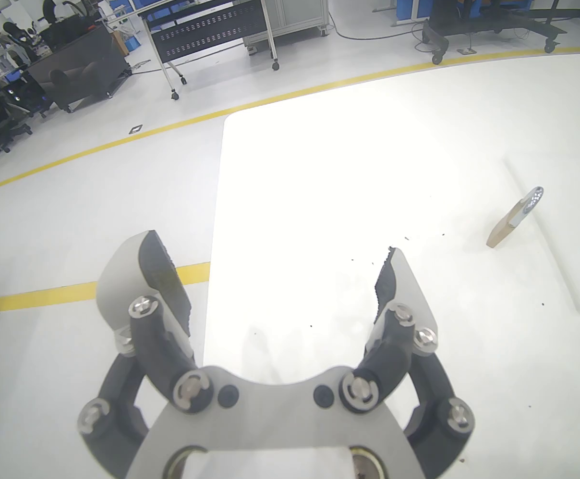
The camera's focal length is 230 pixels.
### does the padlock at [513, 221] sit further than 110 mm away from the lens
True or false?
True

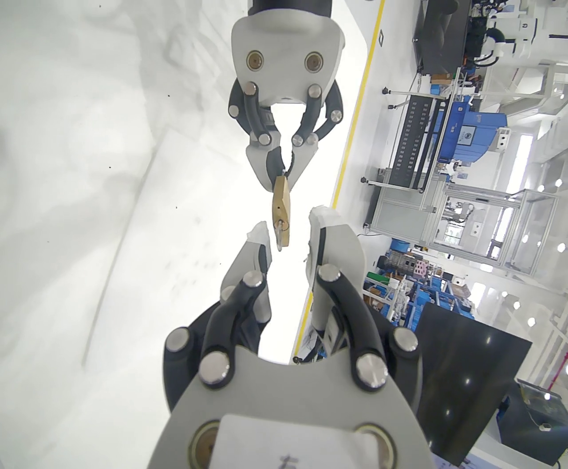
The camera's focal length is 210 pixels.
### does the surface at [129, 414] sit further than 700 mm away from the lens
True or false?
False

